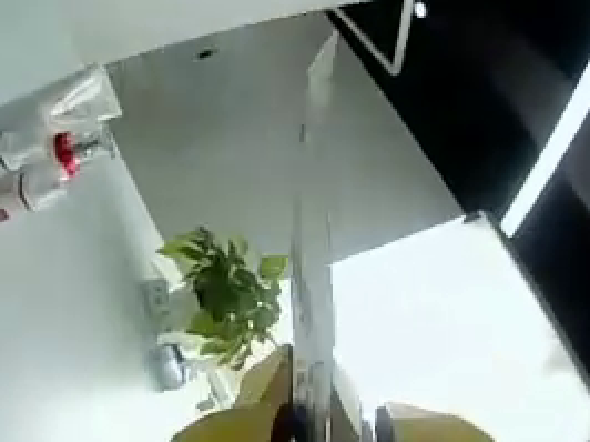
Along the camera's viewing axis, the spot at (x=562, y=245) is 99.1 inches out.
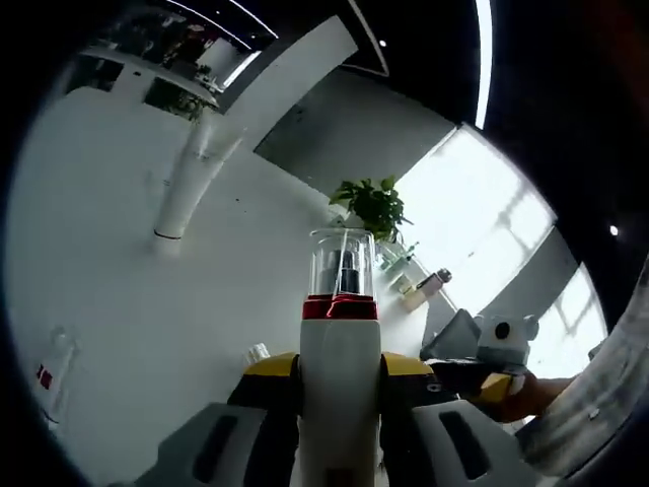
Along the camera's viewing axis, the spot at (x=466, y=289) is 79.4 inches out.
